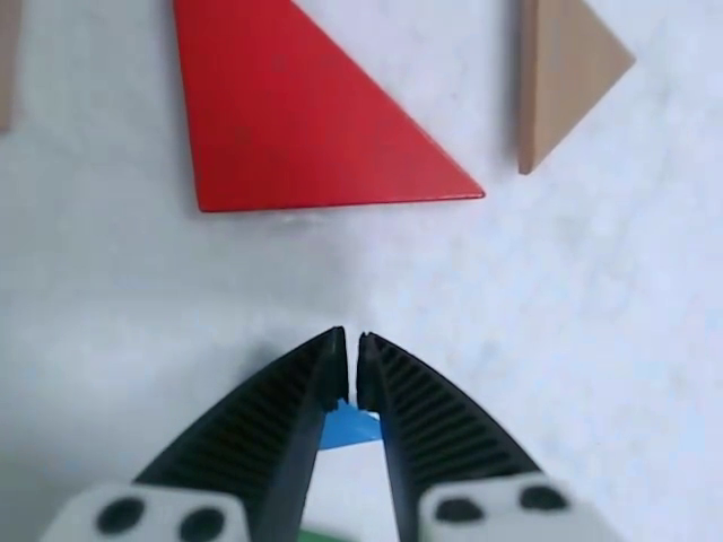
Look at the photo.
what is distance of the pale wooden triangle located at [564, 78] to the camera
From where the picture was taken, the pale wooden triangle located at [564, 78] is about 11cm away.

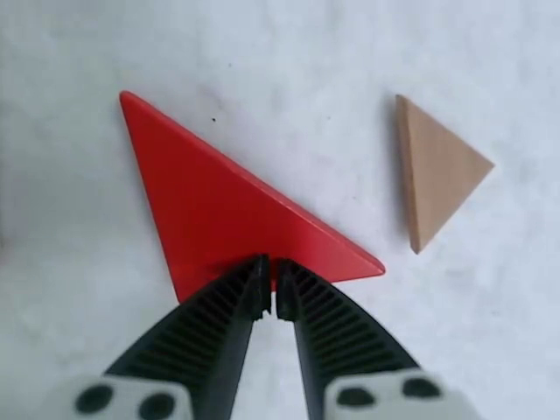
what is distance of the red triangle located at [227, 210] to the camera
From where the picture was taken, the red triangle located at [227, 210] is about 12cm away.

